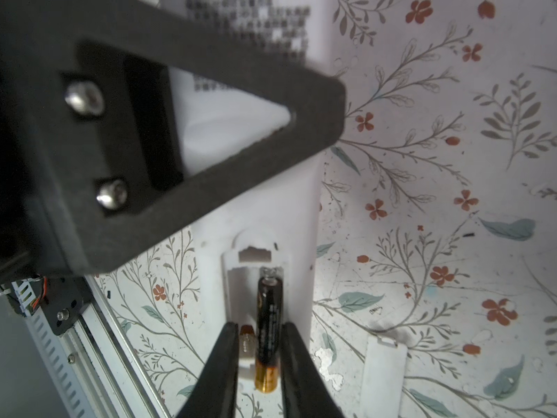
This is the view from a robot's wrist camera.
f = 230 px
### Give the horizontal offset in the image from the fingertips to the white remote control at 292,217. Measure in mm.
12 mm to the right

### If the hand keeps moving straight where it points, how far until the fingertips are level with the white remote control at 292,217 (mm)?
7 mm

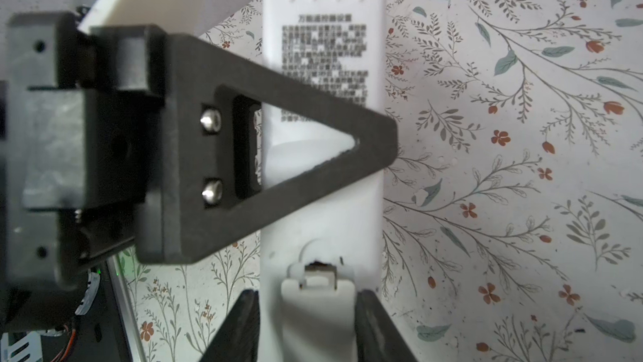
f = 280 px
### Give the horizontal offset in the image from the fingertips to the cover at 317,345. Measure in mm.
4 mm to the right

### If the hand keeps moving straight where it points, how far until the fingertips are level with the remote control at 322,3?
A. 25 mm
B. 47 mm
B.

